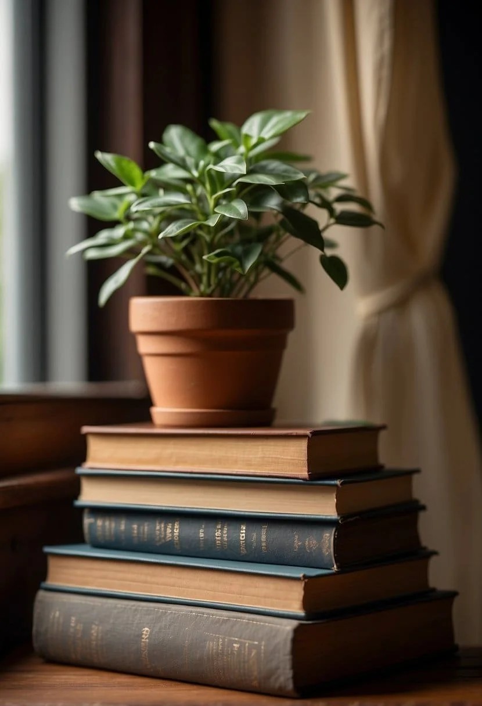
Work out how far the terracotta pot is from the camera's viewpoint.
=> 97 cm
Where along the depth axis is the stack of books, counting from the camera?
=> 91 cm
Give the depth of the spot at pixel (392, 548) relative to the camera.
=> 94 cm
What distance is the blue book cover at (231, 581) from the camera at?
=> 90 cm
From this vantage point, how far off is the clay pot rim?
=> 96 cm
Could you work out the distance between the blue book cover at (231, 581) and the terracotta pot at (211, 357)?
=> 16 cm
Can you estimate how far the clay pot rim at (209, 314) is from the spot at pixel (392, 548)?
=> 20 cm
